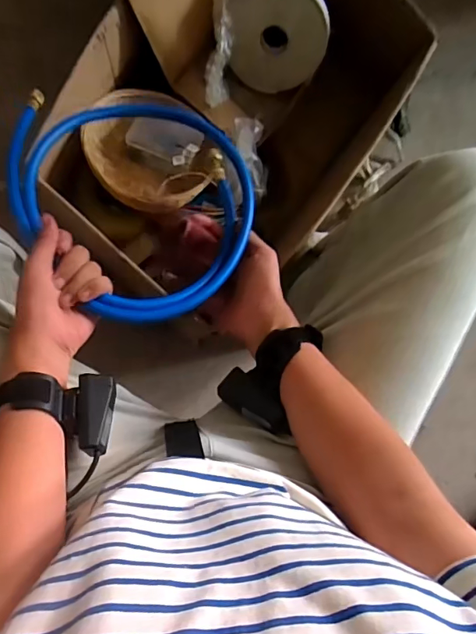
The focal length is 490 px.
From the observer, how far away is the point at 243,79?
94.8 centimetres

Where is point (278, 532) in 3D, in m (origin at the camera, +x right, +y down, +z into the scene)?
(0.023, 0.128, 0.263)

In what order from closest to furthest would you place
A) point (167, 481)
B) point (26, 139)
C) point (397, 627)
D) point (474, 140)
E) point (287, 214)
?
point (397, 627), point (167, 481), point (26, 139), point (287, 214), point (474, 140)

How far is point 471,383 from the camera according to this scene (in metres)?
1.003

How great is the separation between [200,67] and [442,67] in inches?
18.19

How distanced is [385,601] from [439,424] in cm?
88.8

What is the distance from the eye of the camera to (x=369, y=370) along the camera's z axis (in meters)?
0.471

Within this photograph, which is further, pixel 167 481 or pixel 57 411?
pixel 57 411

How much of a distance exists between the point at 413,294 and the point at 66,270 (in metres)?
0.319

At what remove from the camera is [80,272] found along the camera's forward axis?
45.4cm

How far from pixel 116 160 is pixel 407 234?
1.744 feet

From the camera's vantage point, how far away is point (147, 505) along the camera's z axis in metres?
0.305

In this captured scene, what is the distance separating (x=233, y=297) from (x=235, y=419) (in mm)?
125

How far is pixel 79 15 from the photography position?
99.1 centimetres

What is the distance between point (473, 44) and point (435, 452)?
755 millimetres

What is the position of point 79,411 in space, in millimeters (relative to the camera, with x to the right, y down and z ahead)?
(-138, 86, 400)

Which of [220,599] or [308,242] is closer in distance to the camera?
[220,599]

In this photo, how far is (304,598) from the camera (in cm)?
21.0

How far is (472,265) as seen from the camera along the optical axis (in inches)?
19.88

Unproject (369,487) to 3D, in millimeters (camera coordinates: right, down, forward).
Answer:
(101, 136, 364)

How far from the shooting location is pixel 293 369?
1.485ft

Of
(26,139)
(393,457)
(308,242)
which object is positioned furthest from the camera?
(308,242)

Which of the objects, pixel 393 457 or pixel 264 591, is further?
pixel 393 457
